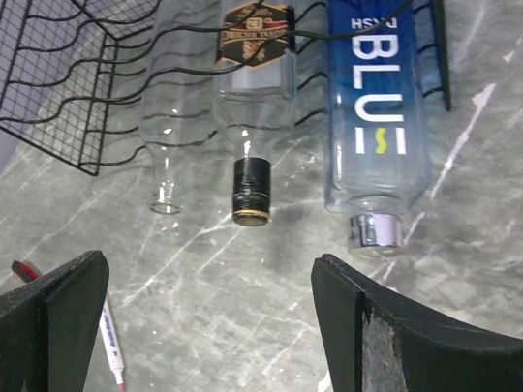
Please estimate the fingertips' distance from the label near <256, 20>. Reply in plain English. My estimate: 24.5 cm.
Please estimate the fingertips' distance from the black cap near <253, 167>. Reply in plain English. My estimate: 17.1 cm.
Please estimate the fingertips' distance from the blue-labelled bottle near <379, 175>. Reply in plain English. My estimate: 15.3 cm.
